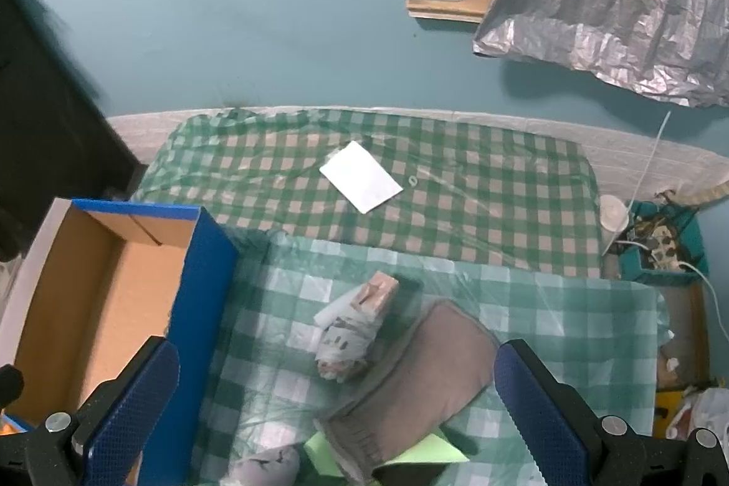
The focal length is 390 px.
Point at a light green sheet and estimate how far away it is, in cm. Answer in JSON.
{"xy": [432, 452], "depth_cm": 30.5}
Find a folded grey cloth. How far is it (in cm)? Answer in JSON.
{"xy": [413, 392], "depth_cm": 32.8}
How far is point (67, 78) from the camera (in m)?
0.90
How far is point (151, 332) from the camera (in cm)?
44.0
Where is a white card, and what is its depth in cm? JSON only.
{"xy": [360, 177], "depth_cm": 88.9}
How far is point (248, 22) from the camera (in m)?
0.74
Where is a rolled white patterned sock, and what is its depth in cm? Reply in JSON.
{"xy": [348, 339], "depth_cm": 35.7}
